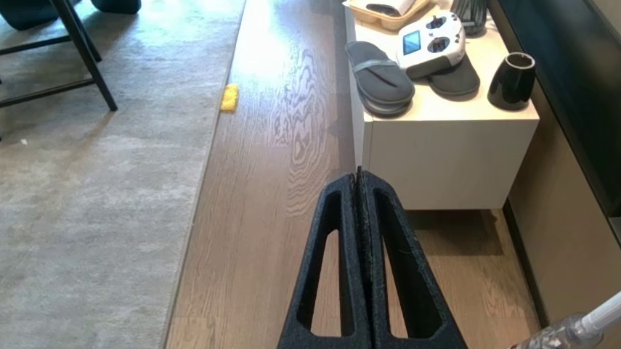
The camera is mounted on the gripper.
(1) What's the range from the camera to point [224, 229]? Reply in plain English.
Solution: Point [224, 229] sits 133 cm from the camera.
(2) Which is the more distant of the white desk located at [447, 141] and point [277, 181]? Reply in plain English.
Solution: Of the white desk located at [447, 141] and point [277, 181], the one with the larger depth is point [277, 181].
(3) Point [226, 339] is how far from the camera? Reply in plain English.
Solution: Point [226, 339] appears at a camera distance of 109 cm.
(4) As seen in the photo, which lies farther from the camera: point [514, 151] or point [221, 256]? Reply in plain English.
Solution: Between point [514, 151] and point [221, 256], the more distant from the lens is point [221, 256].
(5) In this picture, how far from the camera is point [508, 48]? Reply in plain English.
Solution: Relative to the camera, point [508, 48] sits at a depth of 132 cm.
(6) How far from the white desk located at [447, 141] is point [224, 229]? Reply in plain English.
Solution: Point [224, 229] and the white desk located at [447, 141] are 66 cm apart.
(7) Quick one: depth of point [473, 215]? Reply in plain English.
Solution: Point [473, 215] appears at a camera distance of 136 cm.
